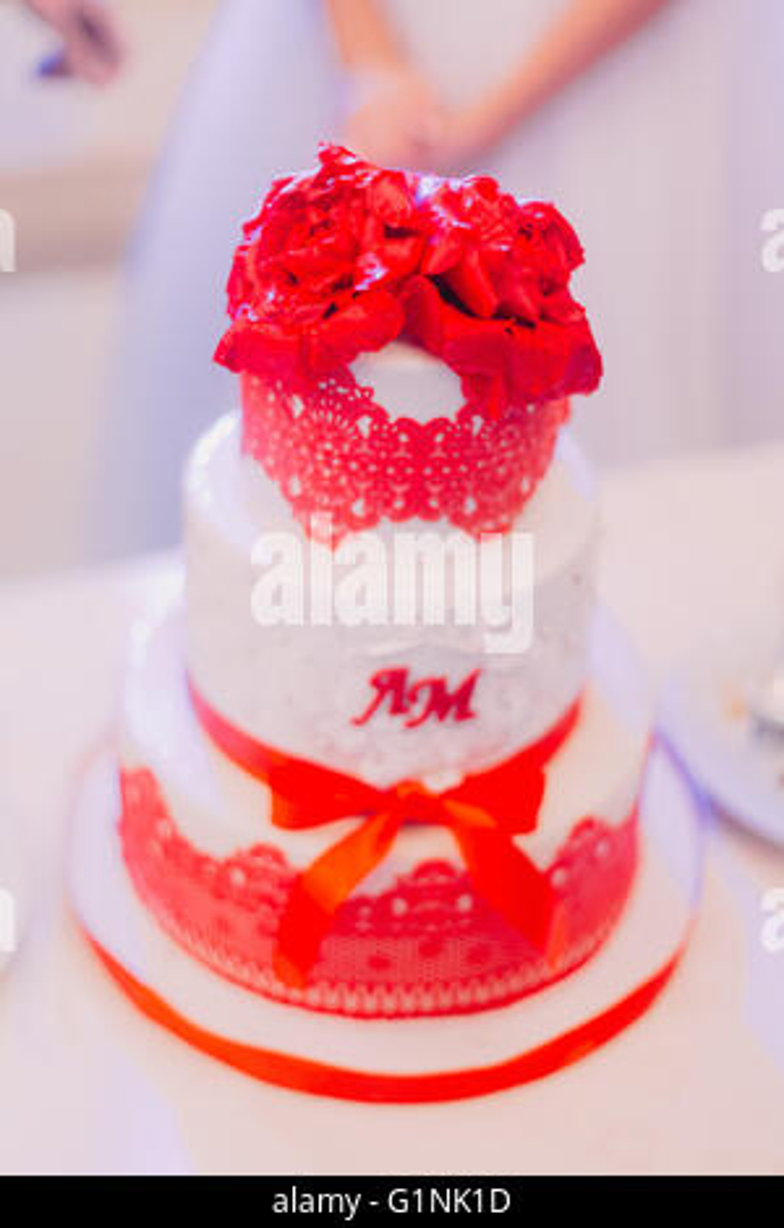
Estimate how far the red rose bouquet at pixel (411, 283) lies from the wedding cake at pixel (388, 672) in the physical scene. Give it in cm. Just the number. 19.2
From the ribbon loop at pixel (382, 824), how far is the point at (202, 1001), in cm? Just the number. 14.7
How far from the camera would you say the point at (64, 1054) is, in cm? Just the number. 113.4
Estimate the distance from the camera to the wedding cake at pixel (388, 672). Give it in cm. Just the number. 106.9
